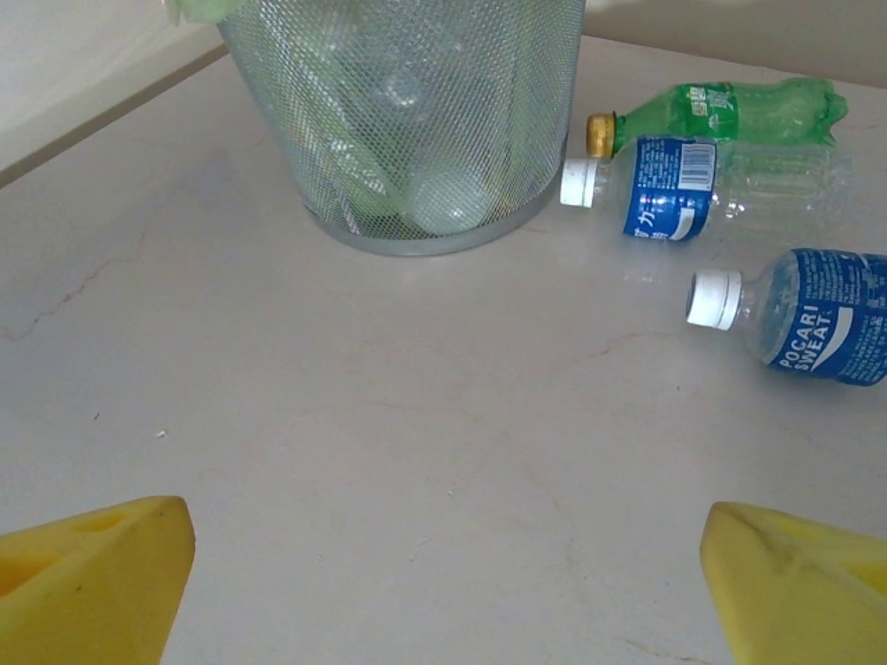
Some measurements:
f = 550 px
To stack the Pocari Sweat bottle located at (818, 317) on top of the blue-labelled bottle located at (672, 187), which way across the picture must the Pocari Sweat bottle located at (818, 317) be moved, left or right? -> Left
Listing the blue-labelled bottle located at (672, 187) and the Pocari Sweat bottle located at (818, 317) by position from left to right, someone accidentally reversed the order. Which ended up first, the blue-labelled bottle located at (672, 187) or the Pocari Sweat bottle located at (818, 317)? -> The Pocari Sweat bottle
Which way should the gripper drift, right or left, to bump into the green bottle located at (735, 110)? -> Right
